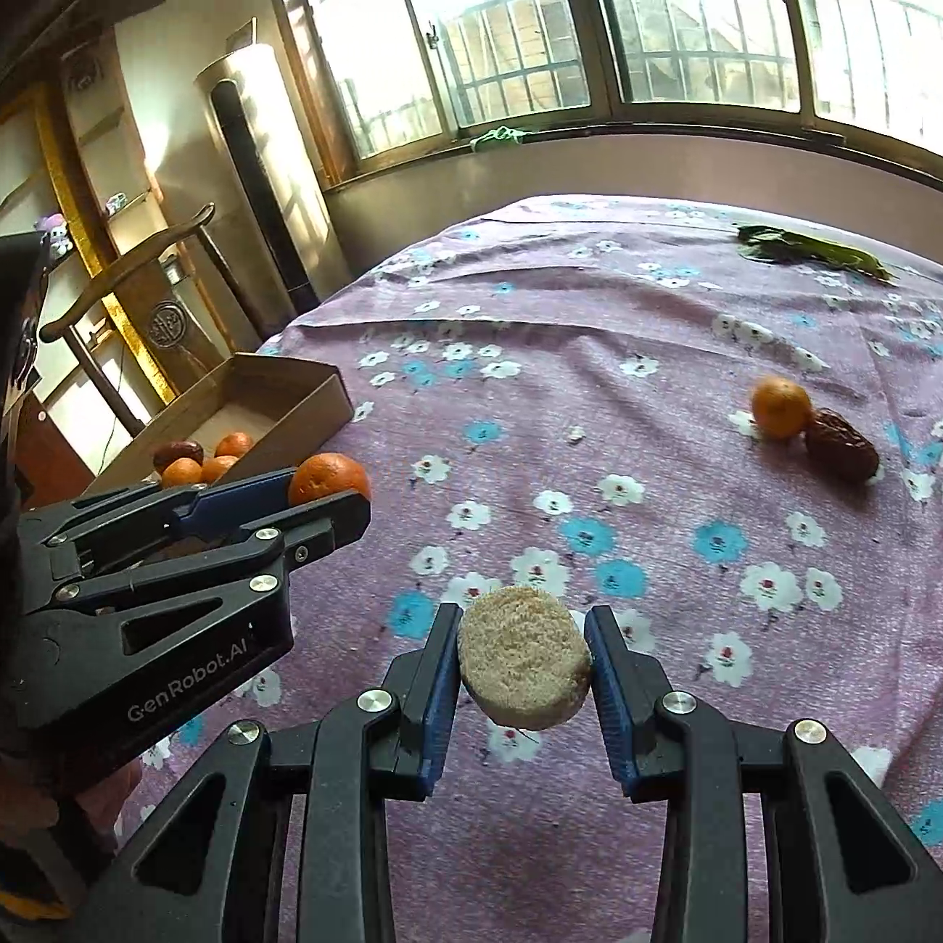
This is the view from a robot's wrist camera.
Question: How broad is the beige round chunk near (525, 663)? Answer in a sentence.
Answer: That'd be about 2.8 centimeters.

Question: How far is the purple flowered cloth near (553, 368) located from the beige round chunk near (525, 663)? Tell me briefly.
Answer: roughly 22.7 centimeters

